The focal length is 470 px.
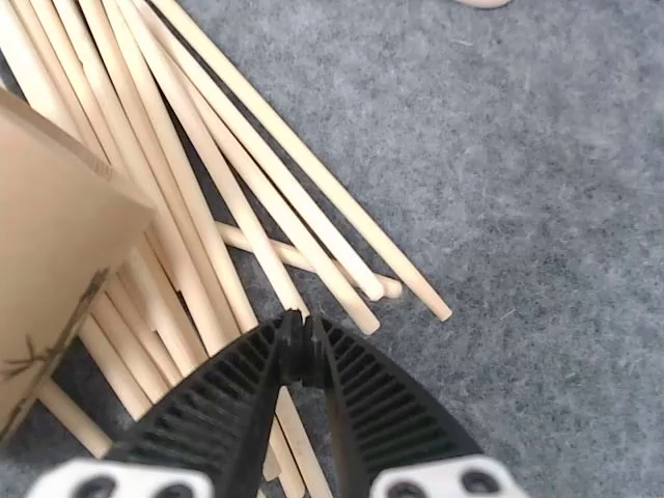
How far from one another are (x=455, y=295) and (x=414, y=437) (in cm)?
6.9

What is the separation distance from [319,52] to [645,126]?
0.380ft

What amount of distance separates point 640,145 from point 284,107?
0.12 m

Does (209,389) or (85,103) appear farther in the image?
(85,103)

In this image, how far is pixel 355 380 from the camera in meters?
0.10

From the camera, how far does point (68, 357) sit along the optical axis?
0.437 feet

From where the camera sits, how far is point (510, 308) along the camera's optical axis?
149 mm

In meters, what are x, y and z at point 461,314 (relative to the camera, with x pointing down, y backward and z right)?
(0.021, -0.147, 0.037)

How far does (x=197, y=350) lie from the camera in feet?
0.42

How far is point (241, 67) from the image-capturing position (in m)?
0.15

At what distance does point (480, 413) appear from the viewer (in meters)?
0.14

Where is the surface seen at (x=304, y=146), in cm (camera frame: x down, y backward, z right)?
(-3.2, -14.4, -1.2)

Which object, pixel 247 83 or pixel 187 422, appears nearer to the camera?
pixel 187 422

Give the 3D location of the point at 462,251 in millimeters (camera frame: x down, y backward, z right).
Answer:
(1, -150, 38)

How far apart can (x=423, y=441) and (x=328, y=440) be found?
0.193ft

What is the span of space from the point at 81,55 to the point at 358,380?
0.12 meters

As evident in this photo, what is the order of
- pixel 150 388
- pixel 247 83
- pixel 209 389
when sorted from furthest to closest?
1. pixel 247 83
2. pixel 150 388
3. pixel 209 389

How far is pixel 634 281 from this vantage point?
0.15m

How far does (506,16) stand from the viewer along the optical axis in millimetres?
164

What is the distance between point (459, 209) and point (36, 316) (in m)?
0.12

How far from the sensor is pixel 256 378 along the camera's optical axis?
10.5 cm

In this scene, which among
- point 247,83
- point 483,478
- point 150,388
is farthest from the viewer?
point 247,83

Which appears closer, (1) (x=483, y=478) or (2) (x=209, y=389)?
(1) (x=483, y=478)
